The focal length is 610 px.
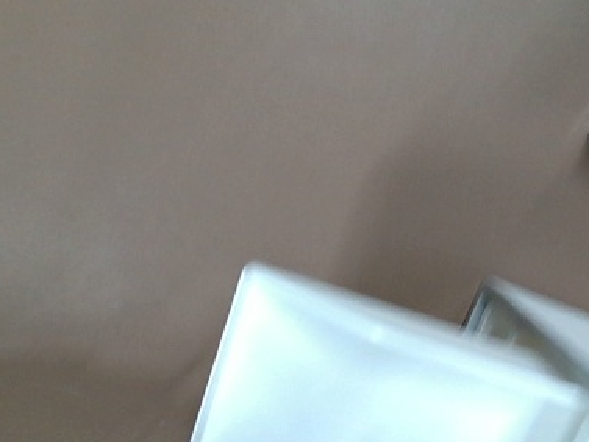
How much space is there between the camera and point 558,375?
11.81 inches

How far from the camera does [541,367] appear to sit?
31.8cm

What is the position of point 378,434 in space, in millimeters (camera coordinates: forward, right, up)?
(343, 49, -126)

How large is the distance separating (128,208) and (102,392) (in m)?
0.159

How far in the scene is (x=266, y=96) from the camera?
0.466 metres

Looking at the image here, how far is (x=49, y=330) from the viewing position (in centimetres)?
50.6

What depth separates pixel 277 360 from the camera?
0.339m

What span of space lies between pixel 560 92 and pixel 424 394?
257mm

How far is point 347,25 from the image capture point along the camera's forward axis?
453 mm

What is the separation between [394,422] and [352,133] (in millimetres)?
221

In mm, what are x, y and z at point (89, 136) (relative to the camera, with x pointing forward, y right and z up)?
(481, -154, 63)

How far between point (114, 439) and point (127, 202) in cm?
20.6

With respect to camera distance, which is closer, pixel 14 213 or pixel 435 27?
pixel 435 27

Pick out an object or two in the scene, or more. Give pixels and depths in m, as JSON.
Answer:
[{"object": "drawer", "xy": [375, 402], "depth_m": 0.340}]

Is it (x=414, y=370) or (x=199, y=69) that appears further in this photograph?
(x=199, y=69)

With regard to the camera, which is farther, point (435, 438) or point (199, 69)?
point (199, 69)

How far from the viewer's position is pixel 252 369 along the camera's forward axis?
341mm

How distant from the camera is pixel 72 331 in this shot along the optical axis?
50.5 centimetres
